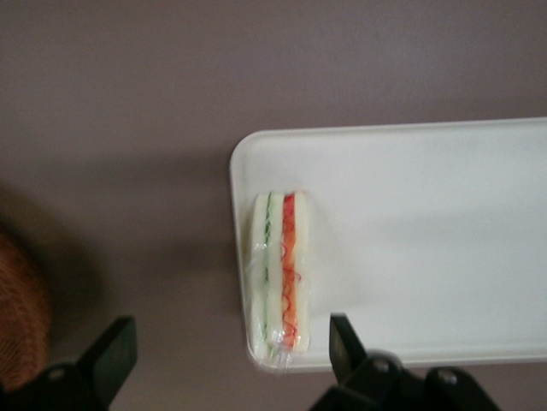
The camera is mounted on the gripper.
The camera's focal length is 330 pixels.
Give the depth of pixel column 348, row 137 relative to the camera. Reply in plain English.
Answer:
The depth of pixel column 348, row 137 is 314 mm.
Distance from camera: which is greater, pixel column 223, row 271 or pixel column 436, row 26? Reply in plain English.
Answer:
Of pixel column 223, row 271 and pixel column 436, row 26, the one farther from the camera is pixel column 223, row 271.
Find out if pixel column 319, row 89 is farther than 200 mm from the camera
Answer:
Yes
Looking at this photo, what's the depth of pixel column 346, row 90? Reply in plain English.
Answer:
The depth of pixel column 346, row 90 is 303 mm.
Guess how far pixel column 218, row 40 is from the lens. Reply in plain English.
Answer:
The camera sees pixel column 218, row 40 at a depth of 292 mm.
Distance between pixel column 319, row 89 and pixel column 319, row 154 please
Reply in plain English.
Answer:
A string stretched from pixel column 319, row 89 to pixel column 319, row 154 would measure 59 mm.
What is the Euclidean distance between pixel column 348, row 137 and pixel column 218, row 40? Reply in plain English.
Answer:
Straight-line distance, pixel column 348, row 137 to pixel column 218, row 40: 146 mm.
